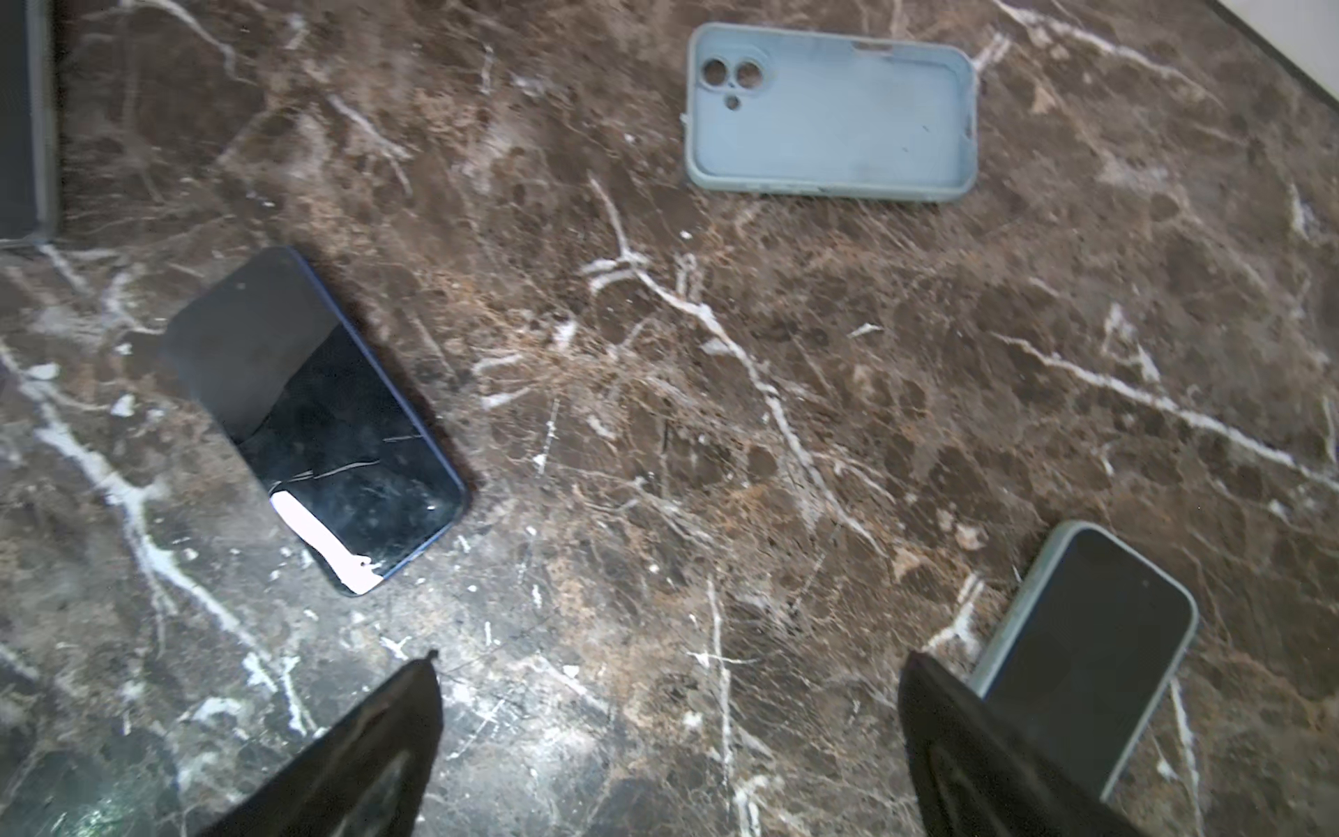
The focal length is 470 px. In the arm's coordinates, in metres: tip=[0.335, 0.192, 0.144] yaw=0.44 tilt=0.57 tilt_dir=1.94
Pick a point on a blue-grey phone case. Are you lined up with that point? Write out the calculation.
Blue-grey phone case: at (831, 113)
Where the gripper would land: (651, 556)
Gap right in the image ~ 0.093 m
Gap up in the image ~ 0.211 m
Image right, in the arm's axes = (cos(yaw), sin(yaw)) = (cos(0.44), sin(0.44)) = (0.905, 0.426)
Image up, in the arm's axes = (-sin(yaw), cos(yaw)) = (-0.426, 0.905)
Move = gap right * image right + gap up * image up = 0.093 * (0.905, 0.426) + 0.211 * (-0.426, 0.905) = (-0.006, 0.231) m
Target = tip + move = (0.335, 0.192) + (-0.006, 0.231) = (0.329, 0.423) m
Distance to move = sqrt((-0.006)**2 + 0.231**2) = 0.231 m
Lined up (within 0.02 m)? 0.231 >= 0.02, so no
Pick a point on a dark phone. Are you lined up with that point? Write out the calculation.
Dark phone: at (312, 420)
Where the gripper would land: (651, 556)
Gap right in the image ~ -0.156 m
Gap up in the image ~ 0.059 m
Image right, in the arm's axes = (cos(yaw), sin(yaw)) = (cos(0.44), sin(0.44)) = (0.905, 0.426)
Image up, in the arm's axes = (-sin(yaw), cos(yaw)) = (-0.426, 0.905)
Move = gap right * image right + gap up * image up = -0.156 * (0.905, 0.426) + 0.059 * (-0.426, 0.905) = (-0.166, -0.013) m
Target = tip + move = (0.335, 0.192) + (-0.166, -0.013) = (0.169, 0.179) m
Distance to move = sqrt((-0.166)**2 + (-0.013)**2) = 0.167 m
Lined up (within 0.02 m)? 0.167 >= 0.02, so no
